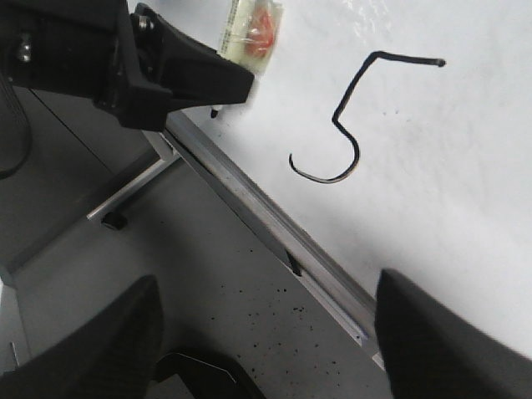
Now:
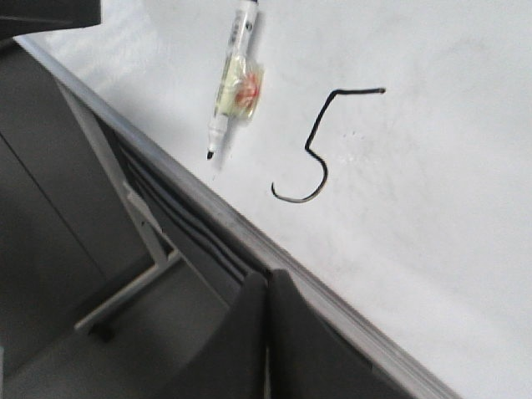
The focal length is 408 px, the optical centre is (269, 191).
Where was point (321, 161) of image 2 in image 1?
[351, 140]
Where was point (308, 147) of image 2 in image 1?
[336, 119]
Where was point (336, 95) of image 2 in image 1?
[378, 59]
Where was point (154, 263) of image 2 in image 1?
[160, 157]
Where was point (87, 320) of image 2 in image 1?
[99, 210]
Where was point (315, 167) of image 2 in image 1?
[344, 145]
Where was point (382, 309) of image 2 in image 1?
hidden
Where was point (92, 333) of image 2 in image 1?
[104, 222]
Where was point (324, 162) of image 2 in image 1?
[355, 141]
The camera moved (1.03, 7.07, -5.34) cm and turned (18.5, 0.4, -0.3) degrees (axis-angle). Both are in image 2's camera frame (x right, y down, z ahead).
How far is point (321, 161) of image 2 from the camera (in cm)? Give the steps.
In image 1: (351, 140)
Lens distortion: small
Without the rotation = (351, 140) rotated by (-18.5, -0.4, 0.3) degrees = (349, 273)
Disparity in y = 273 - 161 = 112 px
Pixels from centre = 273 - 191 = 82 px
Depth = (focal length × move down - pixels from centre × move ahead) / disparity = (408 × 7.07 - 82 × (-5.34)) / 112 = (2884.56 - (-437.88)) / 112 = 3322.44 / 112 = 29.7 cm
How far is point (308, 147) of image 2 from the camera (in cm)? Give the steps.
In image 1: (336, 119)
Lens distortion: small
Without the rotation = (336, 119) rotated by (-18.5, -0.4, 0.3) degrees = (333, 252)
Disparity in y = 252 - 147 = 105 px
Pixels from centre = 252 - 191 = 61 px
Depth = (focal length × move down - pixels from centre × move ahead) / disparity = (408 × 7.07 - 61 × (-5.34)) / 105 = (2884.56 - (-325.74)) / 105 = 3210.3 / 105 = 30.6 cm
